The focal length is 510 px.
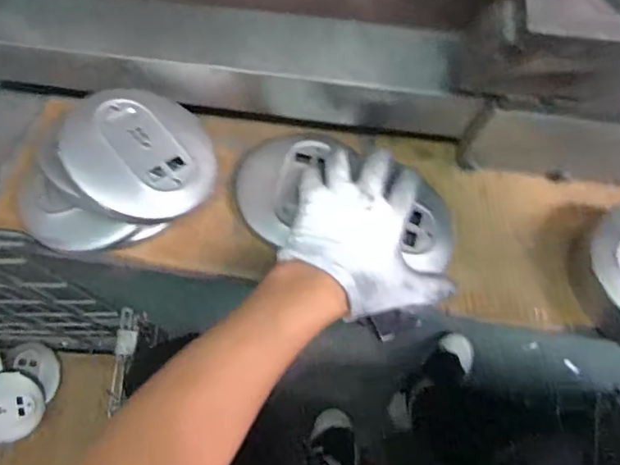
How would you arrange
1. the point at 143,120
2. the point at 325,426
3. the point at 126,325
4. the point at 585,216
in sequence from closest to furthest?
the point at 143,120, the point at 585,216, the point at 126,325, the point at 325,426

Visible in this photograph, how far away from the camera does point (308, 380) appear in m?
1.115

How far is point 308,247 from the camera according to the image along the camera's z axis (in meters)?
0.406

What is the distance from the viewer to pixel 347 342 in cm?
115.6

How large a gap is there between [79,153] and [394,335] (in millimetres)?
907

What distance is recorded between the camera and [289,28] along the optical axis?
46.7 cm

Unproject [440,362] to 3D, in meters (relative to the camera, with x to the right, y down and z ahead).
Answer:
(0.280, 0.280, 1.150)

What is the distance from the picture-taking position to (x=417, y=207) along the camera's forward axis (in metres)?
0.467

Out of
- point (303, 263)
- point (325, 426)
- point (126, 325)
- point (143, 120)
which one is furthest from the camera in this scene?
point (325, 426)

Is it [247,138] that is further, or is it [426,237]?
[247,138]

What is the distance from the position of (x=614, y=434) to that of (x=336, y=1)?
701mm

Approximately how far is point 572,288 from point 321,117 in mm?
286

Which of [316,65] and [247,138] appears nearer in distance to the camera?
[316,65]

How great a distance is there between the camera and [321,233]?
16.17 inches

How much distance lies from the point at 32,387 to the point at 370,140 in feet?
2.660

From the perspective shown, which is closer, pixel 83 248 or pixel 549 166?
pixel 83 248

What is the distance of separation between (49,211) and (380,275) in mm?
296

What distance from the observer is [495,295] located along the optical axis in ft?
1.552

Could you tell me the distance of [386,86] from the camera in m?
0.461

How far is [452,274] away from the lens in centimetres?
47.8

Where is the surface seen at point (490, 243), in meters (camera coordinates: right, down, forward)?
(0.167, 0.009, 0.495)

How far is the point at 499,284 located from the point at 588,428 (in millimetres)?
468

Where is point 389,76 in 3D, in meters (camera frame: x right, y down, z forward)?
(0.070, -0.142, 0.463)
